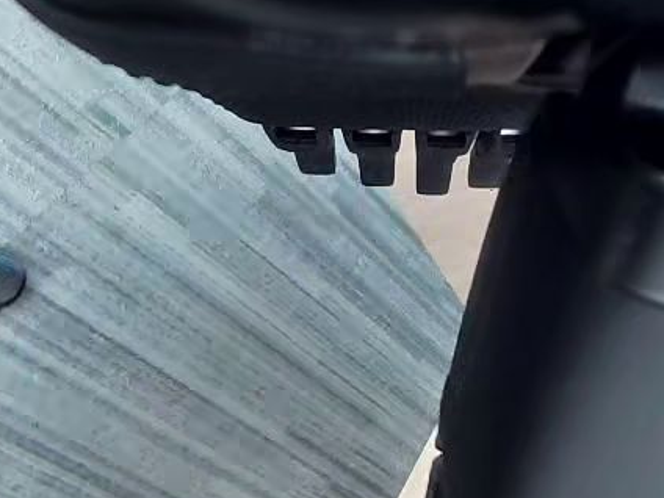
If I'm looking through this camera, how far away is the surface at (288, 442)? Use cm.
approximately 63.9 cm
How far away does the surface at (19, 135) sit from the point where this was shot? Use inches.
approximately 21.1 in
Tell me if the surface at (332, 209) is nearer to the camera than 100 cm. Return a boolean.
true
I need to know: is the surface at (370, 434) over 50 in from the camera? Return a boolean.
false
